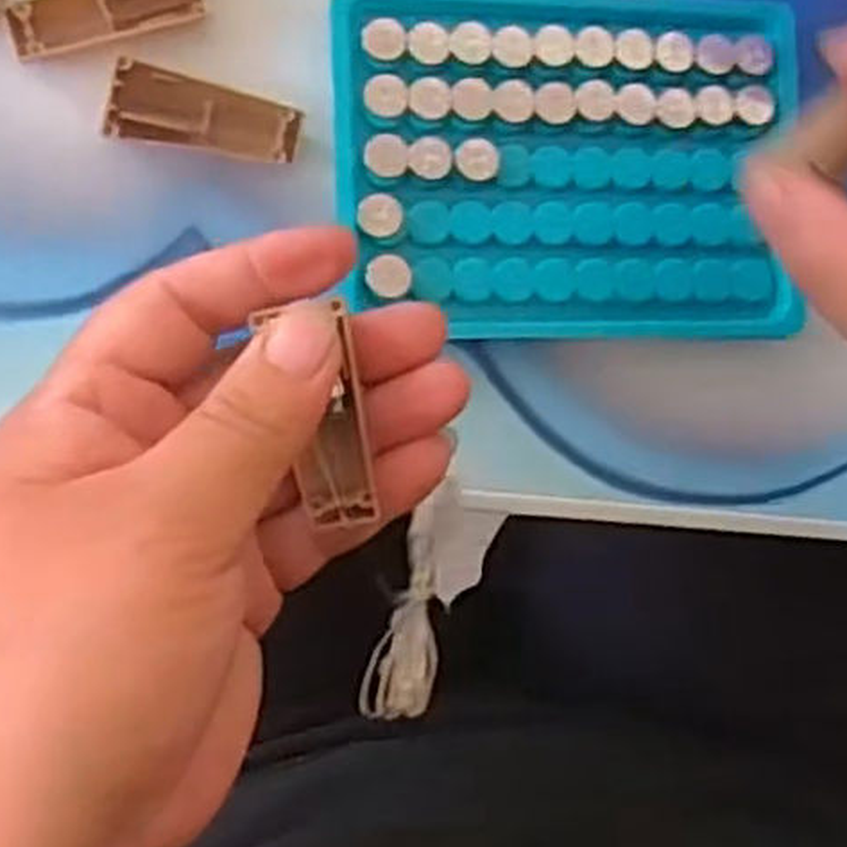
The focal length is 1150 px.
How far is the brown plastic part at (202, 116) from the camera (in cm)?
29.7
